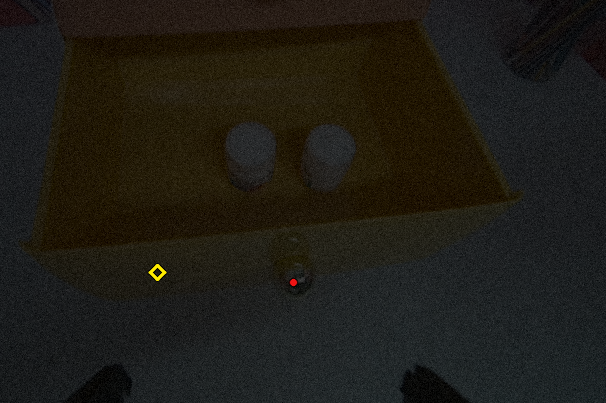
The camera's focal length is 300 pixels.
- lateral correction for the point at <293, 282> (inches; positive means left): -0.6
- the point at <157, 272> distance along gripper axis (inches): 2.3
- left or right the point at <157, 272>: left
